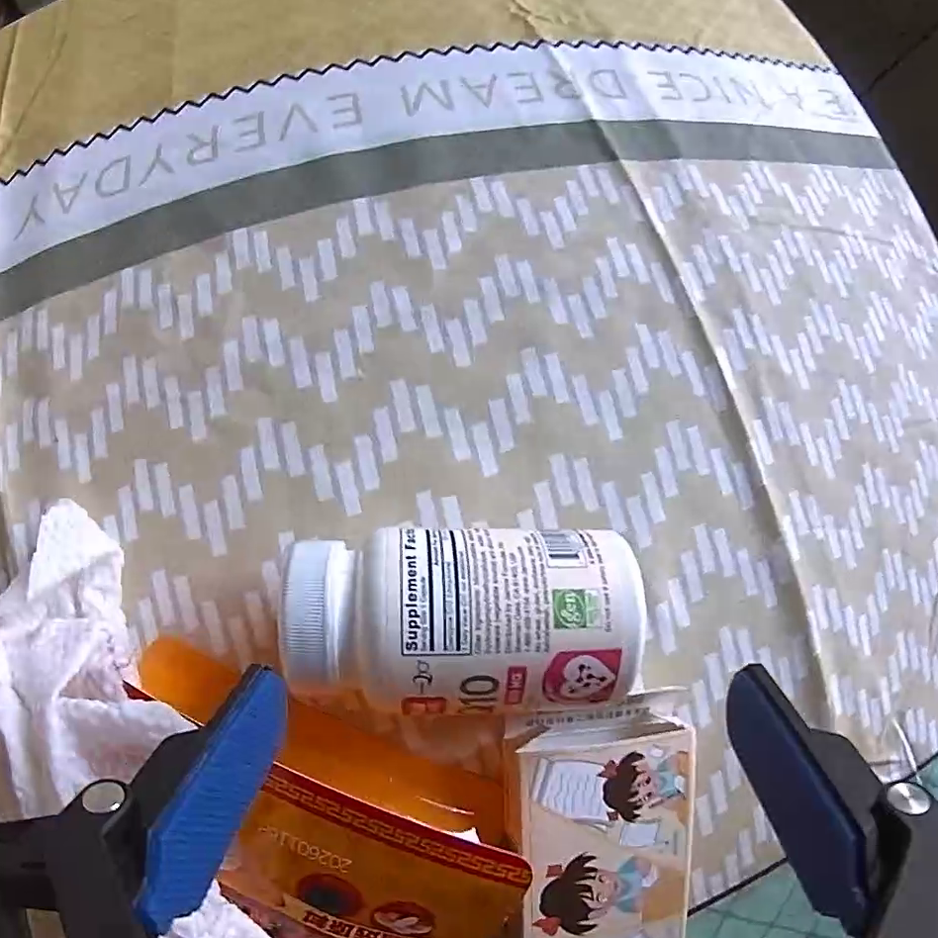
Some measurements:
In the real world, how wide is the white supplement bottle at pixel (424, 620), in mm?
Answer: 43 millimetres
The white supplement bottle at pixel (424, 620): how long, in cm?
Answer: 8.2 centimetres
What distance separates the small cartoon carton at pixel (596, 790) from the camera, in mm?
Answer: 159 millimetres
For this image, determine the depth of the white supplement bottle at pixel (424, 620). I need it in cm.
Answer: 12.7 centimetres
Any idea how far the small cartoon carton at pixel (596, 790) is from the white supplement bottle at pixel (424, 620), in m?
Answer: 0.077 metres
